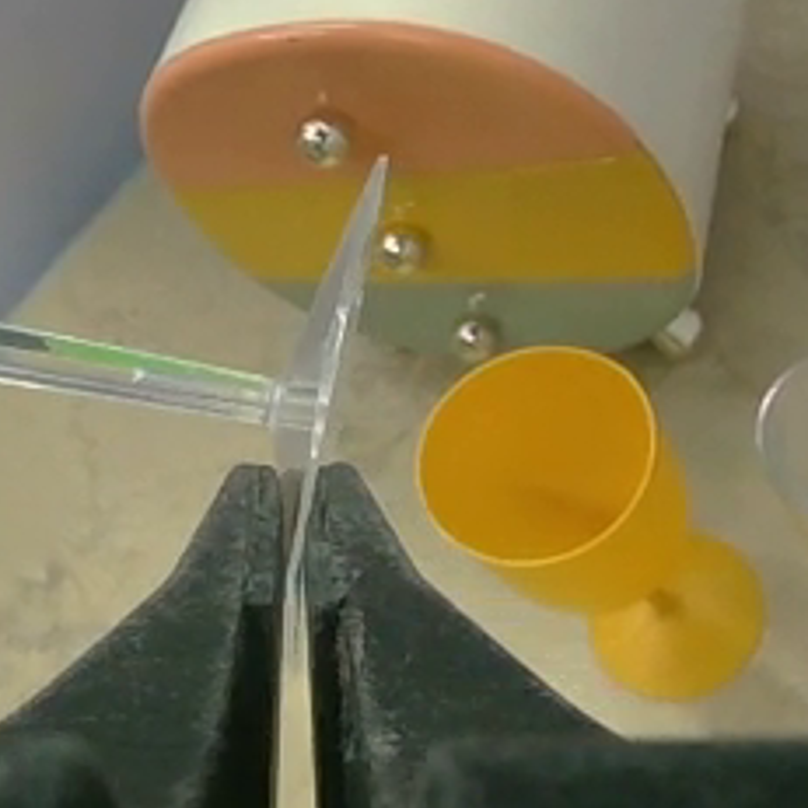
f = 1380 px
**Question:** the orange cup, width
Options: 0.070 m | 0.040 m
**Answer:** 0.070 m

